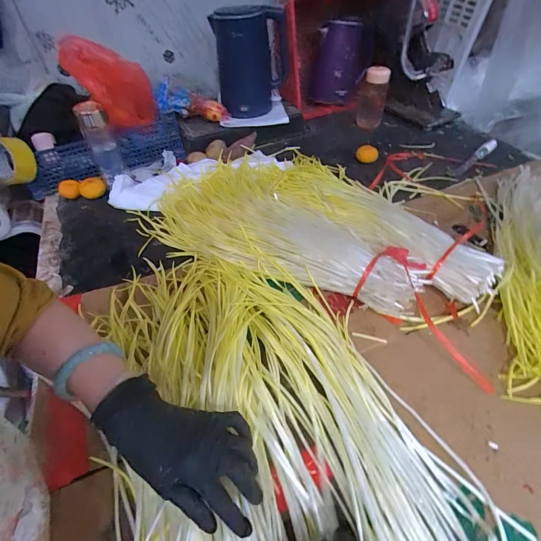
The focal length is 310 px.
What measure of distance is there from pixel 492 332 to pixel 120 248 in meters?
0.687

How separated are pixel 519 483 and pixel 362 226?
1.288ft

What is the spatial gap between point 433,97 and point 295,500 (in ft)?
3.473

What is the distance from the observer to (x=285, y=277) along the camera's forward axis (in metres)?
0.522

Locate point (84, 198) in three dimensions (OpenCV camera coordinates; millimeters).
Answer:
(-449, -174, 747)

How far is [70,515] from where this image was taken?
1.113 feet

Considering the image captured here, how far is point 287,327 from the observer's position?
0.471m

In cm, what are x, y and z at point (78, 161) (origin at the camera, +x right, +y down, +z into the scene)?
(-45.8, -26.2, 74.1)

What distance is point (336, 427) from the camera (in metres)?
0.386

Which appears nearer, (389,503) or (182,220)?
(389,503)

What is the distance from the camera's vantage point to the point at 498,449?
1.188 ft

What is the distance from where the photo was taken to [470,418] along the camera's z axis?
0.387 meters

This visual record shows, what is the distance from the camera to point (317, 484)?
0.351 meters

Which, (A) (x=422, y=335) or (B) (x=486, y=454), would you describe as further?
(A) (x=422, y=335)

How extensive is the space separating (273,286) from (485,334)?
1.071 ft

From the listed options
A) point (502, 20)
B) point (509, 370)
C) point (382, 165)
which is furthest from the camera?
point (502, 20)

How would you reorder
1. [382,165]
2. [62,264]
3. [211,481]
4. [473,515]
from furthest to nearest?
[382,165], [62,264], [473,515], [211,481]

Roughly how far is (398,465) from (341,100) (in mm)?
1028

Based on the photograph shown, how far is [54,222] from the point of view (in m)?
0.683

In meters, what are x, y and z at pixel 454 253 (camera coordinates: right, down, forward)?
(0.290, -0.026, 0.489)

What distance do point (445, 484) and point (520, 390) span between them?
0.528 feet

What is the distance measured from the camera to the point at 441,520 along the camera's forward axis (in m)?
0.316

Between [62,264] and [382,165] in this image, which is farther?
[382,165]
